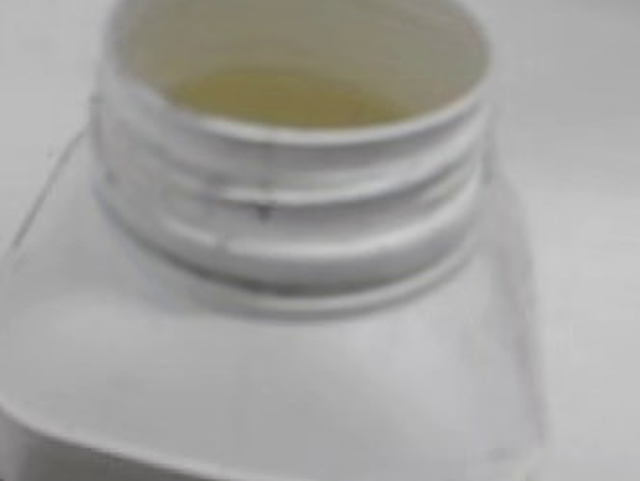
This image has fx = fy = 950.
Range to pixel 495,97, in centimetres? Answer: Its depth is about 30.3 cm.
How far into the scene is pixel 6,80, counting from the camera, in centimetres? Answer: It's roughly 27.5 cm from the lens.
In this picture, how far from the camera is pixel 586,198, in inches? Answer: About 10.6 in.
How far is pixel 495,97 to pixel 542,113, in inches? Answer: Somewhere around 0.6 in.
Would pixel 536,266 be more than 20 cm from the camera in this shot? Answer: Yes.
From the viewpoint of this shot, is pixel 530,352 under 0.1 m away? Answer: No.
